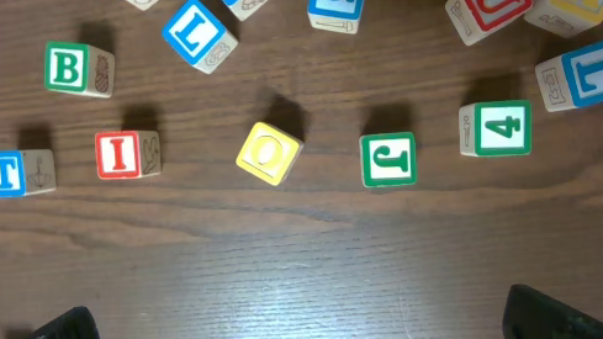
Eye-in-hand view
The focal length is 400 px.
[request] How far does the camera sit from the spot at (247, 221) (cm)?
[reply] 27.5 cm
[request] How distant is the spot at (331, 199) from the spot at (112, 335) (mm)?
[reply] 196 mm
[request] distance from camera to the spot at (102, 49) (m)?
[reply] 0.277 m
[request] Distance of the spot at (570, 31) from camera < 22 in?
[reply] yes
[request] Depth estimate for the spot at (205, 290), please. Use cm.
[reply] 28.2 cm
